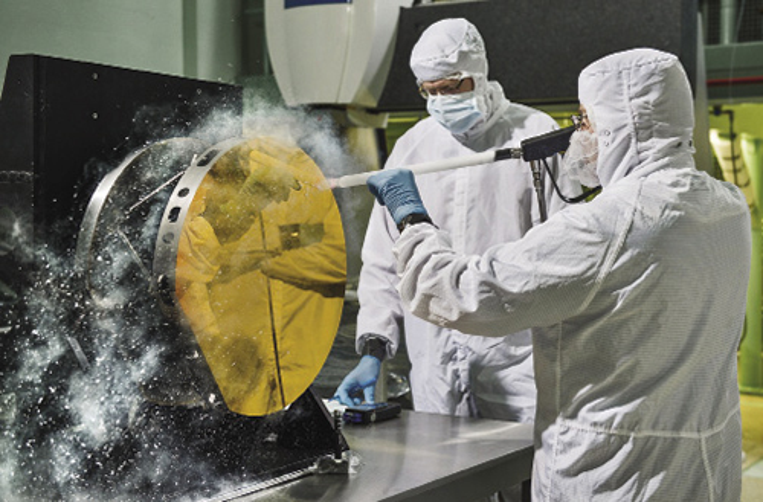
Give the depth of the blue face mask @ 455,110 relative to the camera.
3.7 metres
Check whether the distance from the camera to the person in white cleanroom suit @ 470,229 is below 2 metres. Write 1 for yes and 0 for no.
0
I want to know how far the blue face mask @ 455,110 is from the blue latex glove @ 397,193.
0.8 metres
